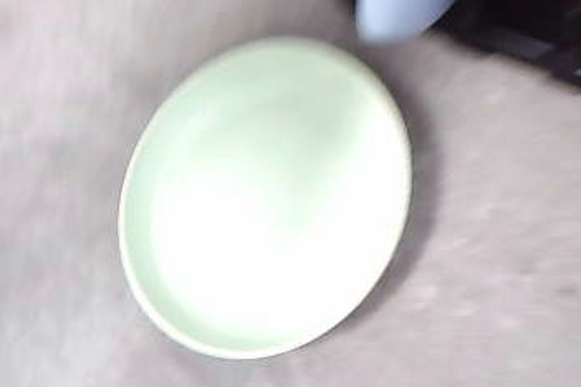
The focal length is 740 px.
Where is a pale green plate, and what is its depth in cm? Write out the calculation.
Pixel: (265, 202)
Endpoints: (190, 347), (338, 52)
Span in pixels = √((338 - 190)² + (347 - 52)²) = 330 px
Physical span ≈ 20.1 cm
Distance from the camera = focal length × physical span / span in pixels = 740 × 20.1 / 330 = 45.1 cm
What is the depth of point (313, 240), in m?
0.460
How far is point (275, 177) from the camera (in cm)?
48.1
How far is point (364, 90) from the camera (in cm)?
44.1
